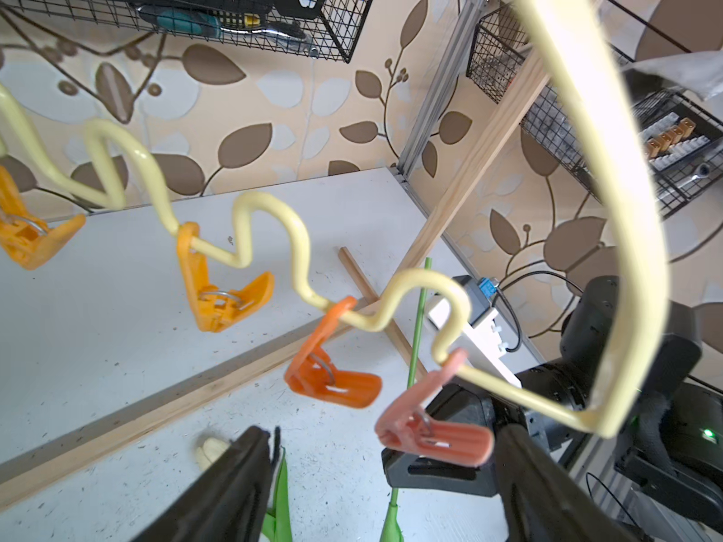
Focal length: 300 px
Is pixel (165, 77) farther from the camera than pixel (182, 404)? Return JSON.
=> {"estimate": true}
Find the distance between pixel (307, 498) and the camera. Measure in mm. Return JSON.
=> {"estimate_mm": 385}
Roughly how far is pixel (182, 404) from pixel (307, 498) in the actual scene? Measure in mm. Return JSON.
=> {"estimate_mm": 187}
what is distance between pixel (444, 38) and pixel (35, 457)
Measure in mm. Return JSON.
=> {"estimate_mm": 870}
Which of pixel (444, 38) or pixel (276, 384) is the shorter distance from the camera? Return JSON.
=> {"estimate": "pixel (276, 384)"}
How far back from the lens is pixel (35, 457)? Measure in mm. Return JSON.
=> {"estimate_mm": 349}
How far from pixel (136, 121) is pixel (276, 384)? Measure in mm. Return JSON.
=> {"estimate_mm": 411}
